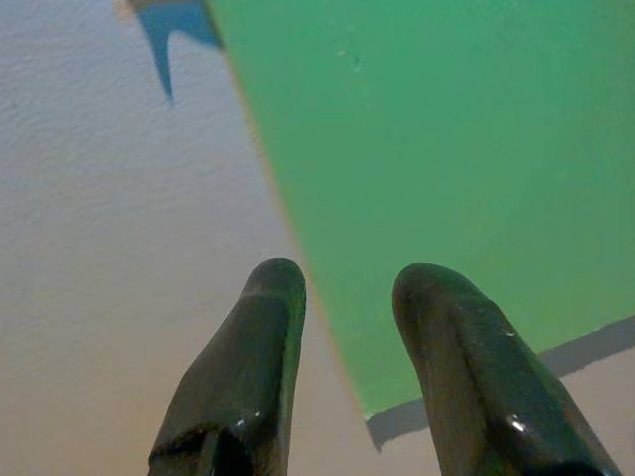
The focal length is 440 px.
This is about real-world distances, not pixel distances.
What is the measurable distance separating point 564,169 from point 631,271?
11.0cm

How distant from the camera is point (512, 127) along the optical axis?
0.246 meters

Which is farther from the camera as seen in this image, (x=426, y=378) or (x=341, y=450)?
(x=341, y=450)

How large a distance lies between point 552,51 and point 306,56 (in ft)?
0.434

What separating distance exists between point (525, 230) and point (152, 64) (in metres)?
0.235

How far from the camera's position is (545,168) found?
26.1cm

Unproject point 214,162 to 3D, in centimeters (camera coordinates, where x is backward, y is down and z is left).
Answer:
(-22.5, -3.9, 5.3)

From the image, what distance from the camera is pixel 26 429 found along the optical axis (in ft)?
0.908

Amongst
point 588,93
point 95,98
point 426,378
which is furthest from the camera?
point 588,93

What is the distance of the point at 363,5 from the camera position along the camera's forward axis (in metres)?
0.203

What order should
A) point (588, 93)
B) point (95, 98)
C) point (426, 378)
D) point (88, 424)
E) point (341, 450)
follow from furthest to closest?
1. point (341, 450)
2. point (88, 424)
3. point (588, 93)
4. point (95, 98)
5. point (426, 378)

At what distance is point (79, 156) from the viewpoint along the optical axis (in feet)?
0.694

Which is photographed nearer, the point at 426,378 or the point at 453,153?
the point at 426,378

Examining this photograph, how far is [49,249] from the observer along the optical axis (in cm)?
22.9

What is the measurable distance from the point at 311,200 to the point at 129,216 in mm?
97

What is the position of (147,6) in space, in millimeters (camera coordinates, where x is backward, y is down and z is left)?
(-188, -99, 73)

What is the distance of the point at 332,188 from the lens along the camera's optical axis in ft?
0.790

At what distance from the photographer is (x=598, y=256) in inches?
11.73

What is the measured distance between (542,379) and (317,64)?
184mm

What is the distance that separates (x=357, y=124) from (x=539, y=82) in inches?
4.09

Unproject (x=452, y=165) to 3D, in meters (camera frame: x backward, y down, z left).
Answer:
(-0.249, -0.041, -0.077)

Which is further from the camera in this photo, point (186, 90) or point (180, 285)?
point (180, 285)

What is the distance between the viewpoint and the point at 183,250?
0.800ft
